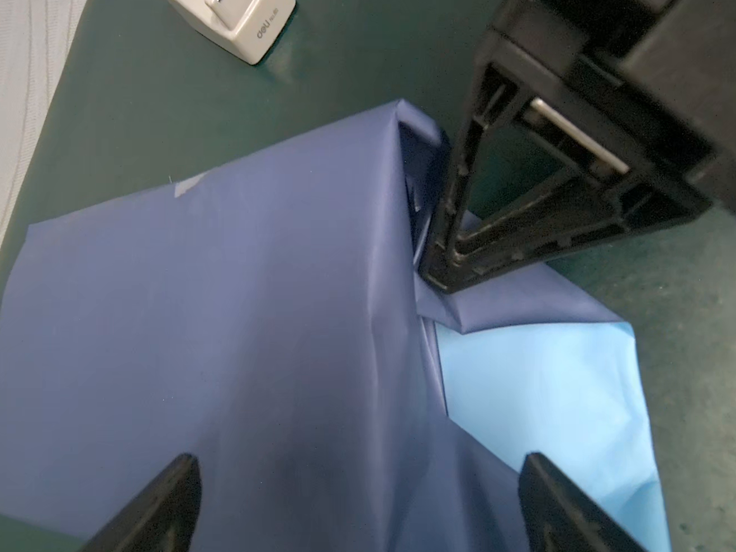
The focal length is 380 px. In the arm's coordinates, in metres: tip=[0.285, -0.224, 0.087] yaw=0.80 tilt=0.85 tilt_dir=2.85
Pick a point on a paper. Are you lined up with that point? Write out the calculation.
Paper: at (188, 319)
Spot straight below the gripper: (440, 436)
Error right in the picture ≈ -0.091 m
Error up in the picture ≈ 0.046 m
Picture right, in the arm's axes = (cos(yaw), sin(yaw)) = (cos(0.80), sin(0.80)) = (0.697, 0.717)
Picture up, in the arm's axes = (-sin(yaw), cos(yaw)) = (-0.717, 0.697)
Move = error right · picture right + error up · picture up = -0.091 · (0.697, 0.717) + 0.046 · (-0.717, 0.697) = (-0.096, -0.033) m
Target = tip + move = (0.285, -0.224) + (-0.096, -0.033) = (0.189, -0.257) m
Distance to move = √((-0.096)² + (-0.033)²) = 0.102 m
Lined up (within 0.02 m)? 0.102 ≥ 0.02, so no
